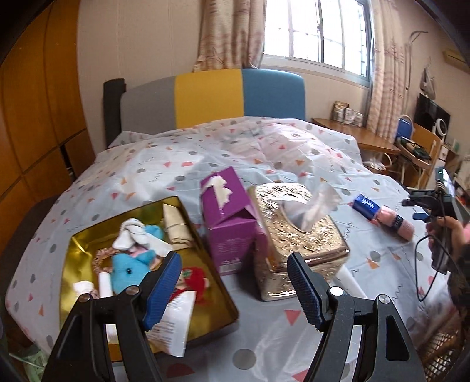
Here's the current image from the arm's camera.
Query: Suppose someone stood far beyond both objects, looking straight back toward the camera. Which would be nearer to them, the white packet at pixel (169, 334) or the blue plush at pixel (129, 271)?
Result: the blue plush
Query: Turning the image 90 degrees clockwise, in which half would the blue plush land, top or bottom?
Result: top
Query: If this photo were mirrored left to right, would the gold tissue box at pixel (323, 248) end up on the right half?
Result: no
